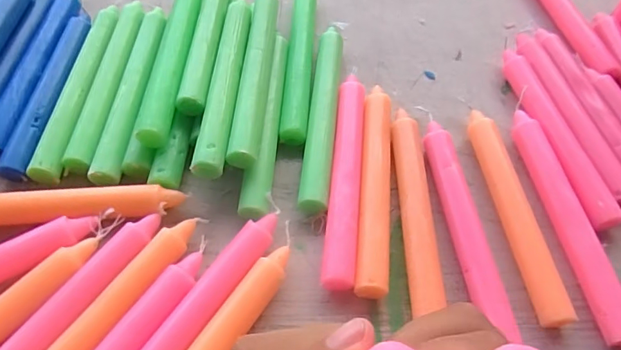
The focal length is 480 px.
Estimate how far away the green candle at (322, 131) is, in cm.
34.5
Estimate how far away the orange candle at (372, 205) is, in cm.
31.2
